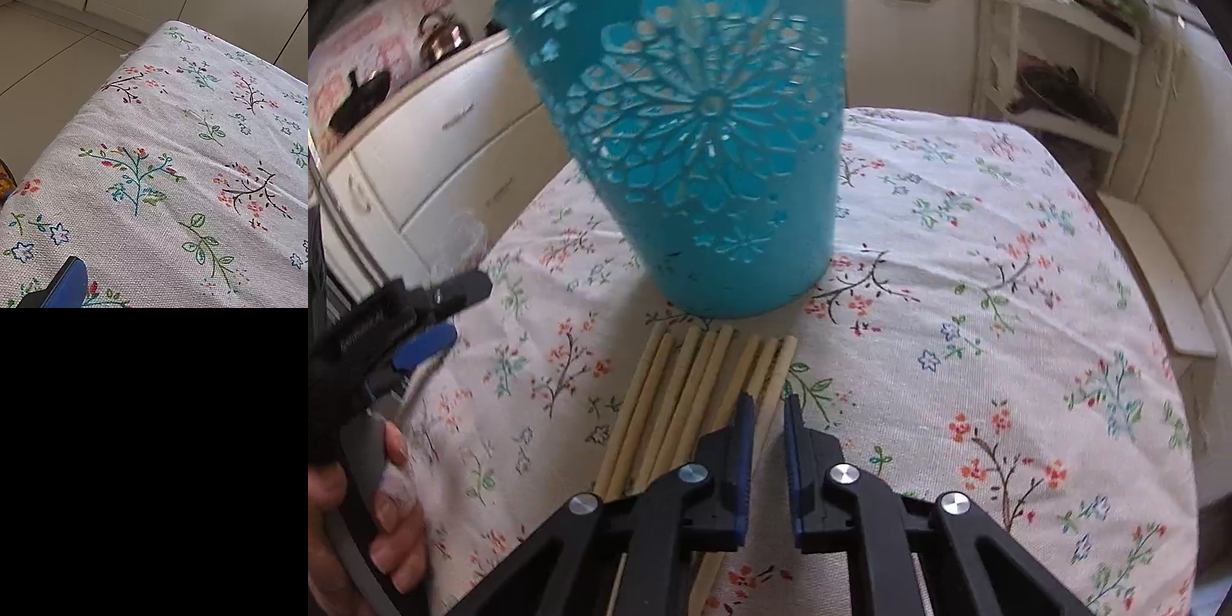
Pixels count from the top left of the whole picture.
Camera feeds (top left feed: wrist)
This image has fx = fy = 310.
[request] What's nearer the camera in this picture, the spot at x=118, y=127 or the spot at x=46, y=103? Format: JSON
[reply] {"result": "spot at x=118, y=127"}
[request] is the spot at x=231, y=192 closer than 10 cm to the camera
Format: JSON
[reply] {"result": false}
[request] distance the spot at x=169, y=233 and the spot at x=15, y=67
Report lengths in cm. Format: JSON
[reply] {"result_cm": 90.1}
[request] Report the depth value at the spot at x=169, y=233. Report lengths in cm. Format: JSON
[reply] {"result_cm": 14.5}
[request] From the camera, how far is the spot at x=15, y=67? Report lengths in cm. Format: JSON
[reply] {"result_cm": 86.9}
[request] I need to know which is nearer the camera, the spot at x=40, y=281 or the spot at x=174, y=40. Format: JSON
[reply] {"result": "spot at x=40, y=281"}
